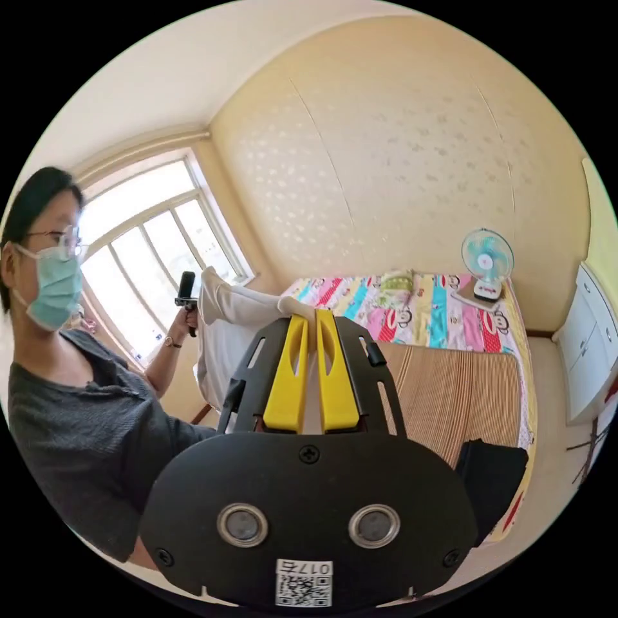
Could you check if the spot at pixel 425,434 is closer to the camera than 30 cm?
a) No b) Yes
a)
